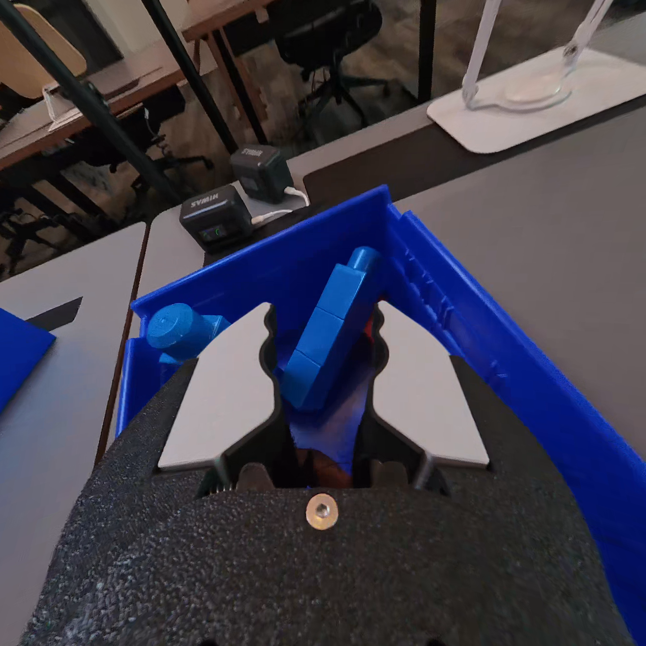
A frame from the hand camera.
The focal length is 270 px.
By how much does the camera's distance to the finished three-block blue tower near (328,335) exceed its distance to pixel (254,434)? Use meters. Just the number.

0.133

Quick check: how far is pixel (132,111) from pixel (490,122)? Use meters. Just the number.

1.509

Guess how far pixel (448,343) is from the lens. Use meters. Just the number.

0.181

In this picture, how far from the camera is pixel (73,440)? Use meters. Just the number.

0.282

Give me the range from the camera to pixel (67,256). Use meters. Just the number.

0.489

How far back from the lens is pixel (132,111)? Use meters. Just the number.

1.195

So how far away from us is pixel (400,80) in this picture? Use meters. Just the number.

1.942

